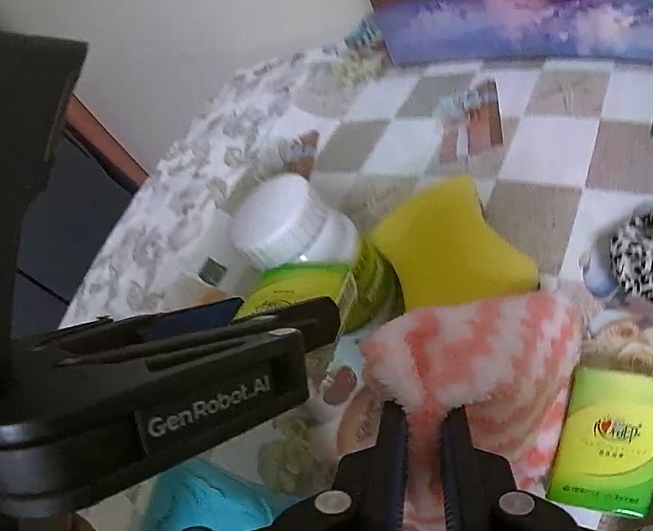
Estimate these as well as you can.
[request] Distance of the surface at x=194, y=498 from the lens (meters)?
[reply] 0.176 m
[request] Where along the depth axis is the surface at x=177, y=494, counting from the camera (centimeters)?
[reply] 18.1 cm
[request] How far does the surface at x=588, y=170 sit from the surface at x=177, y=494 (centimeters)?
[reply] 29.8 cm
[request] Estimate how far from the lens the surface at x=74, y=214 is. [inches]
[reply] 52.2 in
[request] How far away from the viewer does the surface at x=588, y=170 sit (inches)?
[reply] 9.9 in
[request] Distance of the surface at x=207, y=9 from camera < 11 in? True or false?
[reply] false
